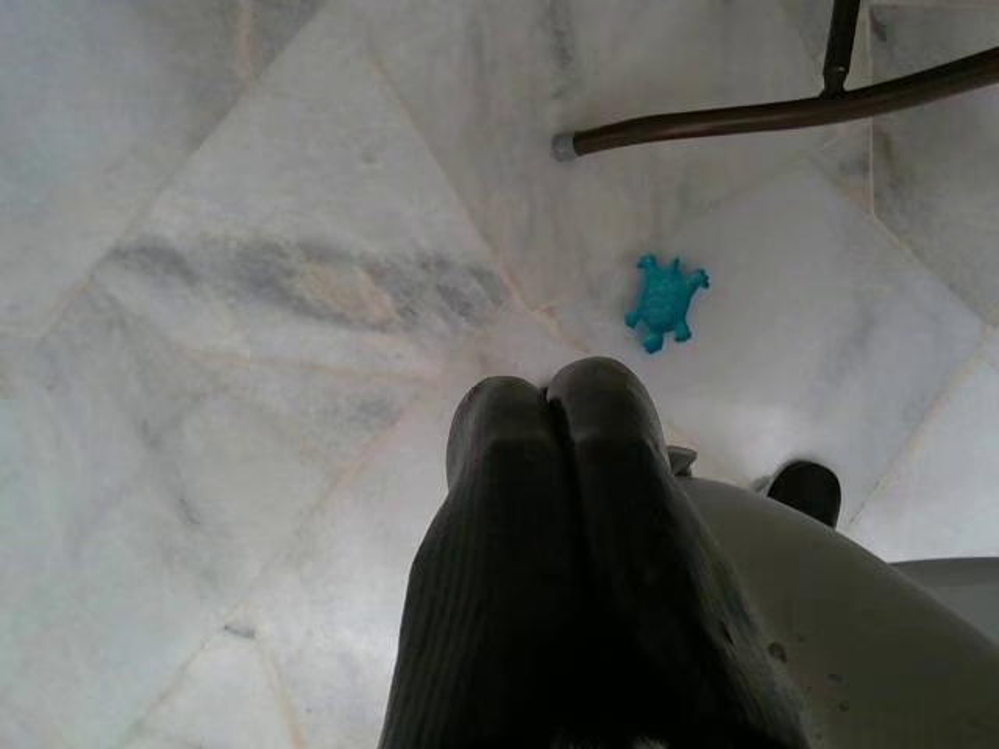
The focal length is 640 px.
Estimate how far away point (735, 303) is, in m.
0.645
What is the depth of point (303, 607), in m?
0.648
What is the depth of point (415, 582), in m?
0.067
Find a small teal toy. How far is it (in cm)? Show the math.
Position in the image: (665, 300)
Opposite edges: (654, 352), (676, 258)
Size in pixels = √((676 − 654)² + (352 − 258)²) = 97 px
Physical size ≈ 9.8 cm
Depth = focal length × physical size / size in pixels = 640 × 9.8 / 97 = 64.7 cm
